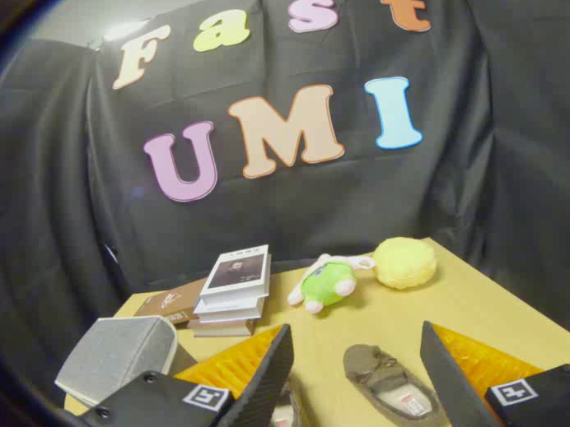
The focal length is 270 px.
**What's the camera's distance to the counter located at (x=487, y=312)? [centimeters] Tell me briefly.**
Roughly 40.9 cm from the viewpoint.

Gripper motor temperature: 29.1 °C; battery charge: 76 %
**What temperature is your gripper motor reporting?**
My gripper motor is reporting 29.1 °C.

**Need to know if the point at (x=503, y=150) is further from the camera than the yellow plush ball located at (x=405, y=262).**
yes

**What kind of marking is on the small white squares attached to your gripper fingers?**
Black-and-white square marker patterns.

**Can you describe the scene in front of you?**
I'm looking at a pale yellowish table with shoes between my gripper fingers, a stack of books, a grey object on the left and a couple of soft toys further back. Behind the table hangs a dark cloth decorated with large colourful letters.

